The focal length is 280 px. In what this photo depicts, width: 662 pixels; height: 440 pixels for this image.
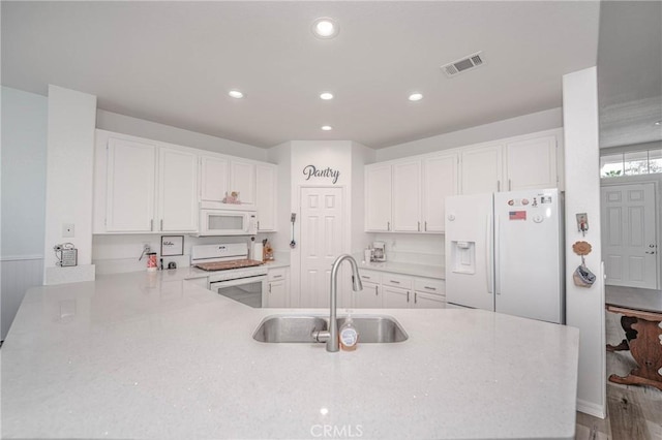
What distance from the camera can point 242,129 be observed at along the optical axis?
3.42 meters

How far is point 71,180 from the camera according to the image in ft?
7.84

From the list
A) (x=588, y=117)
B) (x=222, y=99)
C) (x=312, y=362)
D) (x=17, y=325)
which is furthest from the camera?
(x=222, y=99)

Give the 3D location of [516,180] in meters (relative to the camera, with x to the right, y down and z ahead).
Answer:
(1.83, -0.39, 2.79)

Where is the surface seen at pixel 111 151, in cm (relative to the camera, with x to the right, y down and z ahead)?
(-204, -64, 263)

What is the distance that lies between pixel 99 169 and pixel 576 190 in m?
3.95

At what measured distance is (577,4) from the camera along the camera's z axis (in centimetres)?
149

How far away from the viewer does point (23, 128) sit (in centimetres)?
246

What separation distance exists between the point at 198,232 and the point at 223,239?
53 cm

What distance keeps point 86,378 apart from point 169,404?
372 mm

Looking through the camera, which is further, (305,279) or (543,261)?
(305,279)

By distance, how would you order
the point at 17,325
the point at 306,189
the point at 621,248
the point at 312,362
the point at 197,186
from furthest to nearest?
1. the point at 621,248
2. the point at 306,189
3. the point at 197,186
4. the point at 17,325
5. the point at 312,362

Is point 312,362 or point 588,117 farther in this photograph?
point 588,117

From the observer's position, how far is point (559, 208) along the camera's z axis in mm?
2207

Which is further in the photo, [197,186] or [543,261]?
[197,186]

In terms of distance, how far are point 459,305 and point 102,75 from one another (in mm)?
3598

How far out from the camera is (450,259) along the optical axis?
276 cm

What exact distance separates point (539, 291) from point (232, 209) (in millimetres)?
3211

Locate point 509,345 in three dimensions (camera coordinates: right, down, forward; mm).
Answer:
(742, 523, 1177)

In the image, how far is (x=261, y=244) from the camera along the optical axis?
379 centimetres

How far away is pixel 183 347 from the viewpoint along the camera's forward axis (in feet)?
3.75

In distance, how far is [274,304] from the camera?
352cm

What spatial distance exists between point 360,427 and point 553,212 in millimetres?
2322
